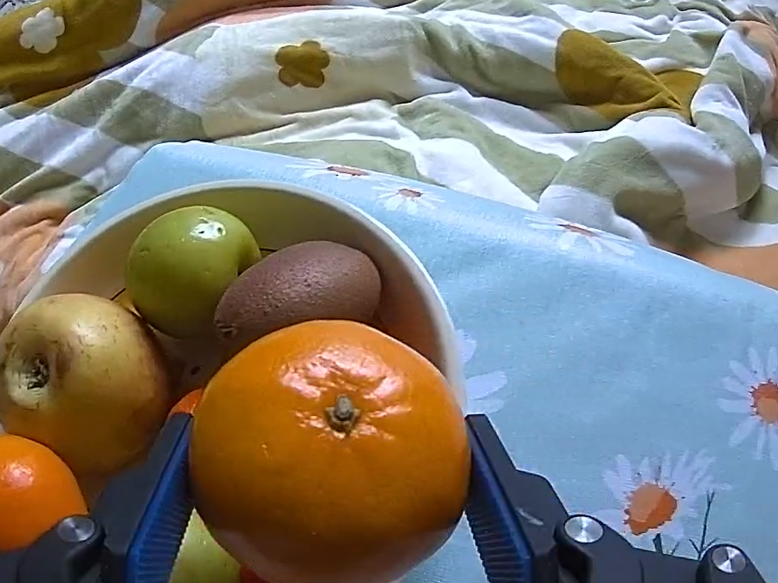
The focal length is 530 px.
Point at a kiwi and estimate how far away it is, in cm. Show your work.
Position in the image: (306, 282)
Opposite edges: (217, 307), (379, 272)
Apparent size = sqrt((379 - 217)^2 + (307 - 272)^2) = 166 px
Real size ≈ 5.8 cm
Depth = focal length * real size / apparent size = 530 * 5.8 / 166 = 18.5 cm
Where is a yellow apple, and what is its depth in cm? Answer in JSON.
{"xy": [77, 371], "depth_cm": 15.9}
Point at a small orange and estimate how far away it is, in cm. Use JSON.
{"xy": [2, 491], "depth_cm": 12.7}
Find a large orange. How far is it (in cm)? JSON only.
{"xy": [330, 456], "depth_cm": 8.7}
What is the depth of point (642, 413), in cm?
17.5
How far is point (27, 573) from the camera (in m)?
0.062
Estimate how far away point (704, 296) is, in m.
0.192
